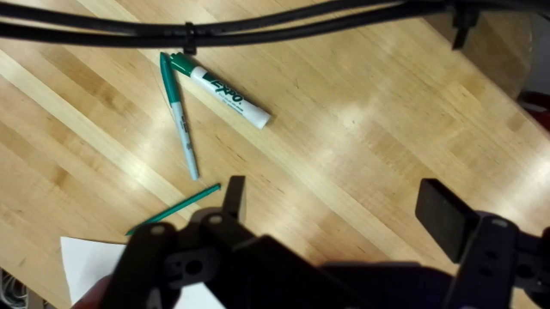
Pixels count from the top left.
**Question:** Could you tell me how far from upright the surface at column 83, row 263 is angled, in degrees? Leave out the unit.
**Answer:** 89

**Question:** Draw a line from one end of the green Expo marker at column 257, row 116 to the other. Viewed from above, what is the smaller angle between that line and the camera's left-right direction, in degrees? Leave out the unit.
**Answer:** 34

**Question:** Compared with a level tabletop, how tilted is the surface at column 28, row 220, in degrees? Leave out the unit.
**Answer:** 0

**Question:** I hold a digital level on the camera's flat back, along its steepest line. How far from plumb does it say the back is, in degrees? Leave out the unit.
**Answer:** 72

